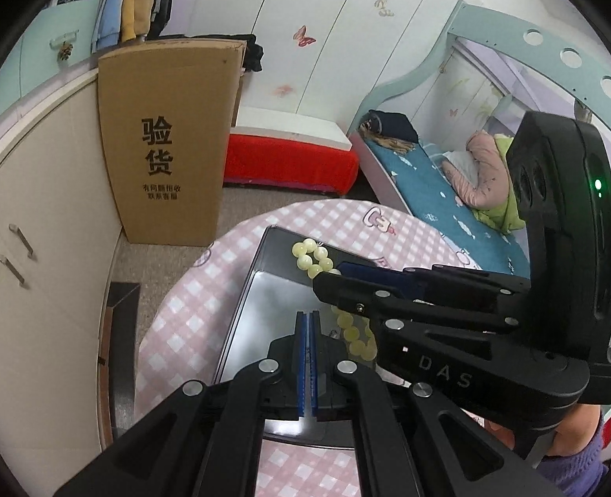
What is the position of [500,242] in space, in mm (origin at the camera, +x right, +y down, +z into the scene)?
(1230, -53, 1176)

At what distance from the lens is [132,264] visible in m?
0.87

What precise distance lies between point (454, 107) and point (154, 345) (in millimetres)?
2082

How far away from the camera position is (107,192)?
2.193ft

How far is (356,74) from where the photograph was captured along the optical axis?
3.810 feet

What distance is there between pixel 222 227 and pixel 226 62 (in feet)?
2.59

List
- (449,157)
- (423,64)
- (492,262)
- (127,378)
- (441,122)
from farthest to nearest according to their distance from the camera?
(441,122), (449,157), (423,64), (492,262), (127,378)

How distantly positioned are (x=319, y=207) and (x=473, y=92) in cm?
192.4

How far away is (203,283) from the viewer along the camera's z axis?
20.8 centimetres

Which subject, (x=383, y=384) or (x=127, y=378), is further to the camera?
(x=127, y=378)

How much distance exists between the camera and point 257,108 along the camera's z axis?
48.93 inches

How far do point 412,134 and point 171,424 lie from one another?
1.61 metres

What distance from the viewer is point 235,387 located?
0.215 ft

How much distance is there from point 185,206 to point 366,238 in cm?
77.9

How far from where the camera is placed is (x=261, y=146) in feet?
3.61

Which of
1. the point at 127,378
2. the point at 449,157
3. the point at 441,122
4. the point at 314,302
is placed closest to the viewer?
the point at 314,302

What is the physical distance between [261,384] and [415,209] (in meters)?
1.07

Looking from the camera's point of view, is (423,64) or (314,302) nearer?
(314,302)

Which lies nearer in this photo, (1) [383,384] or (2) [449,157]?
(1) [383,384]

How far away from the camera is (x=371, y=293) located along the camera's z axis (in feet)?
0.38

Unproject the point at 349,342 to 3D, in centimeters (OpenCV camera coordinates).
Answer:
(2.7, 5.7, 13.9)

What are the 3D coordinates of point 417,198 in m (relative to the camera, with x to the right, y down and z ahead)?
(0.529, -0.242, 1.054)

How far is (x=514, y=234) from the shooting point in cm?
135.7
